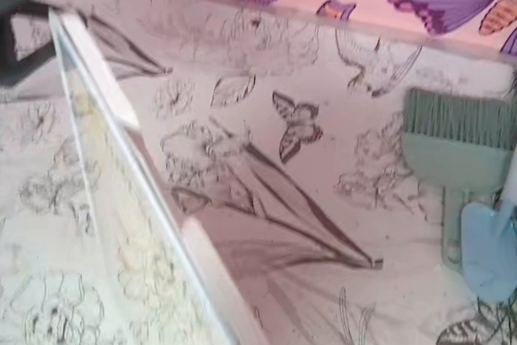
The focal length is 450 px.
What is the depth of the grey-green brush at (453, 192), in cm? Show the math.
Physical size ≈ 18.3 cm
Opposite edges: (445, 262), (465, 97)
Size in the image = √((465 − 445)² + (262 − 97)²) = 166 px
Distance from the camera = focal length × physical size ÷ size in the image = 450 × 18.3 ÷ 166 = 49.6 cm
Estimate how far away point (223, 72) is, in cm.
58.5
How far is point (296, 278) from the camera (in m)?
0.440
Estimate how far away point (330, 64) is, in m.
0.574
